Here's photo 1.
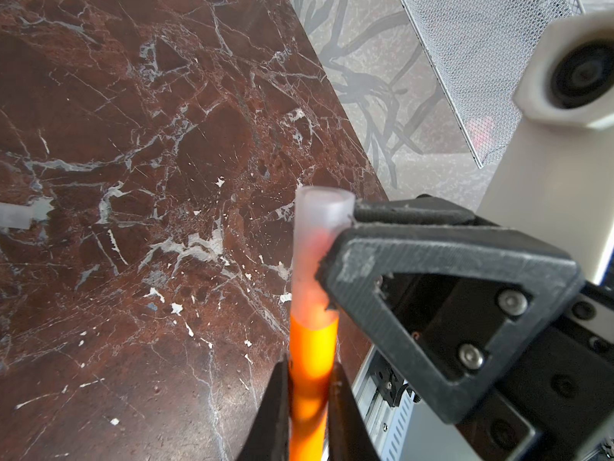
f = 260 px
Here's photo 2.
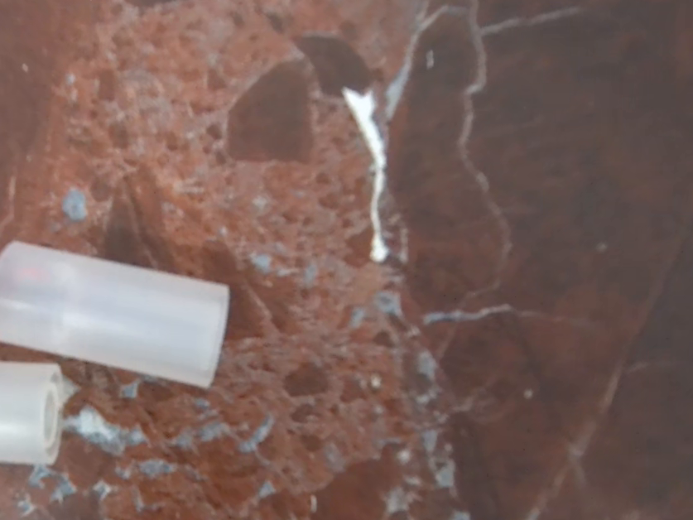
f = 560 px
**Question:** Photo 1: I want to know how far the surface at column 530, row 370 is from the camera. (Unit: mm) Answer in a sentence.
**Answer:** I'd estimate 87 mm.

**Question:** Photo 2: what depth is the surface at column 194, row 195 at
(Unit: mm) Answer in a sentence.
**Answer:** It's roughly 95 mm from the lens.

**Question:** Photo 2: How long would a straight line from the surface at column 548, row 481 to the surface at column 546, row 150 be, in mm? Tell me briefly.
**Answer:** Just about 52 mm.

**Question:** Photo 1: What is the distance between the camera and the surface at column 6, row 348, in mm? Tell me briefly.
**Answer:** Close to 168 mm.

